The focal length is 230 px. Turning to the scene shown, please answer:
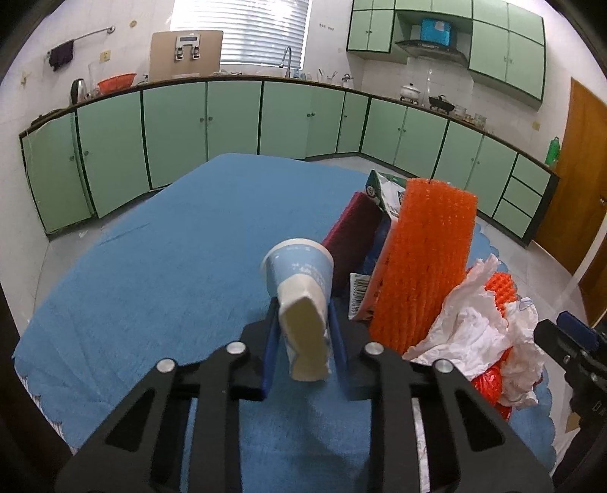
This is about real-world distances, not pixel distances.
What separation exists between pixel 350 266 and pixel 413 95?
2.672 metres

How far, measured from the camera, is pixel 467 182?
1.727 metres

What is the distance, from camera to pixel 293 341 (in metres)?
0.108

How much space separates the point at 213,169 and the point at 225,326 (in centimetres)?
35.2

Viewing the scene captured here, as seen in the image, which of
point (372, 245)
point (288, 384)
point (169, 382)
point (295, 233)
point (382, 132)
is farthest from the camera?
point (382, 132)

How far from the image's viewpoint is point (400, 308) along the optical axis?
0.431ft

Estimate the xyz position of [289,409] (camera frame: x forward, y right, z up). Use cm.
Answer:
(12.3, -1.1, -10.2)

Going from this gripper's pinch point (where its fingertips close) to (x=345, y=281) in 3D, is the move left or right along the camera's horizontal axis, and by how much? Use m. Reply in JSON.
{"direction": "right", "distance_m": 0.032}

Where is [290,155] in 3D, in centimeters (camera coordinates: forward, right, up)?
(189.9, -13.7, 81.0)

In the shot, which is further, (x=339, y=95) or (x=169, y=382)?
(x=339, y=95)

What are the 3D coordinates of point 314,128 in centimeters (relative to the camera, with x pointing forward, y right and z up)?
(189.7, 7.2, 108.0)

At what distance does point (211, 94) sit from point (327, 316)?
1608mm

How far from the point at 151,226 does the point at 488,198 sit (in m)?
2.340

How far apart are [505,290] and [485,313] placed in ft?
0.281

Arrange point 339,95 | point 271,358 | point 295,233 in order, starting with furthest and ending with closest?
point 339,95, point 295,233, point 271,358

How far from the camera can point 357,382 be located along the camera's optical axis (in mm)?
66

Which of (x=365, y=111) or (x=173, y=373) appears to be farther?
(x=365, y=111)

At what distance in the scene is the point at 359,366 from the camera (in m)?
0.073

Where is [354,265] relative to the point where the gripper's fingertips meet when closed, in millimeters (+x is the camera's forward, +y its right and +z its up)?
(51, 38, 22)

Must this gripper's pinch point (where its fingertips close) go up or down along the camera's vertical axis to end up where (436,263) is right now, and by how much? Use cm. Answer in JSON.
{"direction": "up", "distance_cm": 2.6}

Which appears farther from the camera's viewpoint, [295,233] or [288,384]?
[295,233]

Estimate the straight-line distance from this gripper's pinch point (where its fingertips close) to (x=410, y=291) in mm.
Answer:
63

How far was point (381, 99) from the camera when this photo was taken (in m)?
2.028

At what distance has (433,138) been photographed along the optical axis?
1.816 meters

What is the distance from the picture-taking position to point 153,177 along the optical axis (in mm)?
1222

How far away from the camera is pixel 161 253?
22.1 centimetres

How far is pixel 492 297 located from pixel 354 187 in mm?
323
